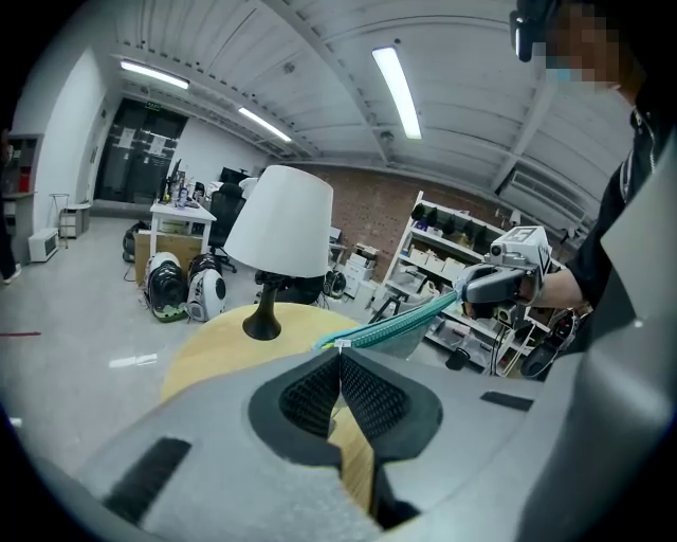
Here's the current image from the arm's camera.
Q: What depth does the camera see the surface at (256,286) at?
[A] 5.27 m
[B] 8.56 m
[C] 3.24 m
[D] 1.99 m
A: [D]
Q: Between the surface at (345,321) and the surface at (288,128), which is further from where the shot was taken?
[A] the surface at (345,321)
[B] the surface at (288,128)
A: [B]
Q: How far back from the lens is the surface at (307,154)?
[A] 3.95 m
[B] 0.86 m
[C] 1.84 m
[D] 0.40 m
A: [A]
